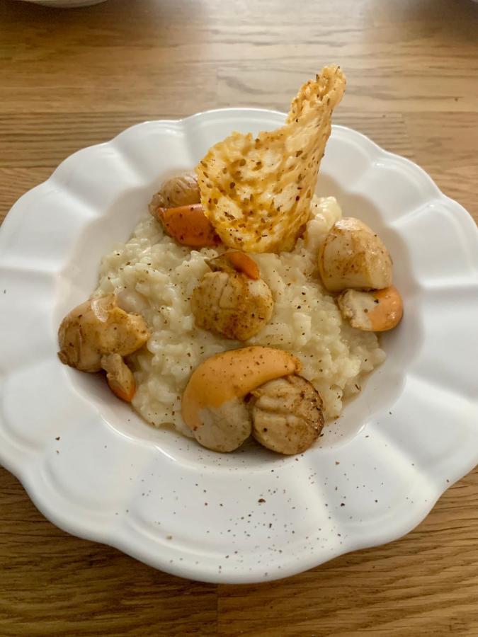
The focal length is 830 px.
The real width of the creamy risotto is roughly 13.5 centimetres.
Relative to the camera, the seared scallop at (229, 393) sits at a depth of 35.8 centimetres.
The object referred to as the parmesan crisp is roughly 9.5 centimetres long.
